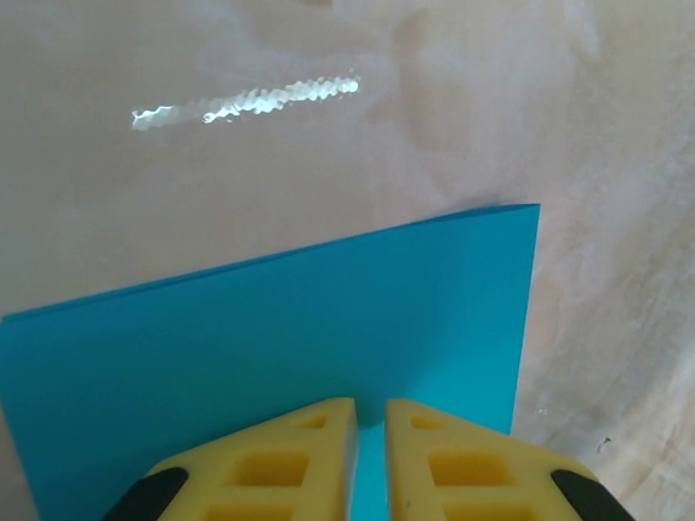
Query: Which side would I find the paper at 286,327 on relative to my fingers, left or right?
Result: The answer is left.
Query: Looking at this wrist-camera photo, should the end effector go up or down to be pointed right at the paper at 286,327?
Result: Move the hand up.
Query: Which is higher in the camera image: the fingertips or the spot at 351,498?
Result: In the camera image, the fingertips appear higher than the spot at 351,498.
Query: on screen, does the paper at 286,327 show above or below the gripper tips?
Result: The paper at 286,327 appears above the gripper tips in the photo.
